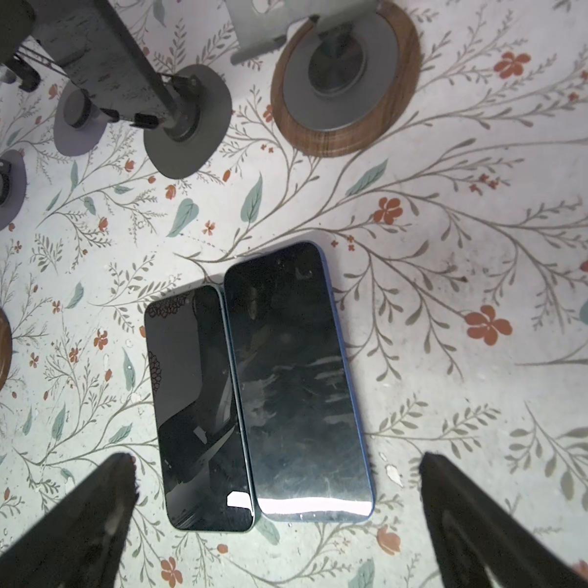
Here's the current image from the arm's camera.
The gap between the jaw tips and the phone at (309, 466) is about eleven centimetres.
